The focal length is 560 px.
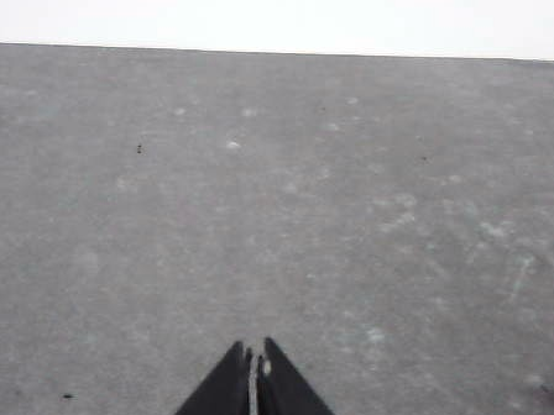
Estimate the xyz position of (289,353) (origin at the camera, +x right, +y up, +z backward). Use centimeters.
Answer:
(0.6, -7.3, -27.7)

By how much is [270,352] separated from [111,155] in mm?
365

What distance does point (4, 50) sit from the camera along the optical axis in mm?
660

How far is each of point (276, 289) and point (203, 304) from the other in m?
0.043

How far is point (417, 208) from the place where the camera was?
16.10 inches

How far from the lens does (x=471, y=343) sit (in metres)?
0.294

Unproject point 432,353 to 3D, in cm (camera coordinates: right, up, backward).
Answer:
(7.8, -7.4, -28.6)

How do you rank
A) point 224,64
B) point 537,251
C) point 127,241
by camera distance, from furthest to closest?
point 224,64
point 537,251
point 127,241

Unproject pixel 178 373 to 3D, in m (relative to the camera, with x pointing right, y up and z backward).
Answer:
(-0.046, -0.078, -0.261)

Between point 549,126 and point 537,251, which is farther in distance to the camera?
point 549,126

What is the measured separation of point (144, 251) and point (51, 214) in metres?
0.077

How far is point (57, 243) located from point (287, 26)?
0.454 meters

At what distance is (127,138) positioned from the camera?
47.6cm

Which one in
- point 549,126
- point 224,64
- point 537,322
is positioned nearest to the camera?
point 537,322

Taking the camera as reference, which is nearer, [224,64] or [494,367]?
[494,367]

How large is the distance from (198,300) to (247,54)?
1.529ft

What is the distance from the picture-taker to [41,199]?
38.3 centimetres

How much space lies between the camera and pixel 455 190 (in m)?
0.435

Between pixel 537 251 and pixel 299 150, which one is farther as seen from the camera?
pixel 299 150

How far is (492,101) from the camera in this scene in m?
0.613

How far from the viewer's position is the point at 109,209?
378 mm

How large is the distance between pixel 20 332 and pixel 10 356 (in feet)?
0.052

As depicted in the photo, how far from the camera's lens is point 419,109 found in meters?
0.580
